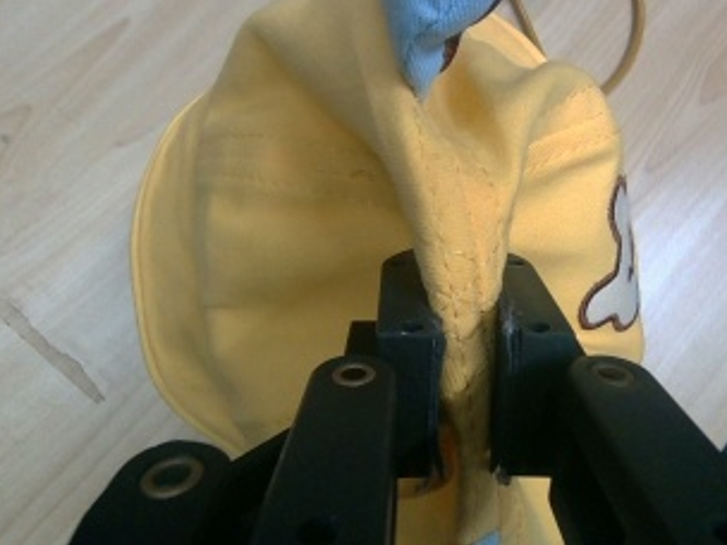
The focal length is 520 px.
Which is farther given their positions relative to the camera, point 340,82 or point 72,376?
point 72,376

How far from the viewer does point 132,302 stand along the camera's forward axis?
274 mm

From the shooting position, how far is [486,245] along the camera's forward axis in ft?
0.30

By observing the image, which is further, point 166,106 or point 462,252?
point 166,106

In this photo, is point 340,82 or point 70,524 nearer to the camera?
point 340,82

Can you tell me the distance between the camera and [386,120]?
0.09 meters

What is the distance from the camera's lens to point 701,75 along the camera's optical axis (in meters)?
0.30

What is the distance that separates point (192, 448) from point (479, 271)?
0.05m

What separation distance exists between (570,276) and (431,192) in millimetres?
65

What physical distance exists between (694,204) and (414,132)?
26.7 cm

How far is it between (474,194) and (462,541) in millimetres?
60

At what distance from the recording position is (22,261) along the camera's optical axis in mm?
280

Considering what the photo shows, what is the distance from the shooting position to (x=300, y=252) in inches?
5.93

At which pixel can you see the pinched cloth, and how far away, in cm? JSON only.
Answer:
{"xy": [469, 338], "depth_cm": 8.8}

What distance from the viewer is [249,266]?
162 millimetres

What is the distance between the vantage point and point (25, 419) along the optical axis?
0.27 metres

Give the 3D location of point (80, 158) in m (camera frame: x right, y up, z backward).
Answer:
(-0.150, 0.061, -0.289)

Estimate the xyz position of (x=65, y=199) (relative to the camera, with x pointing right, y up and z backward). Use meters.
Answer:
(-0.156, 0.038, -0.285)
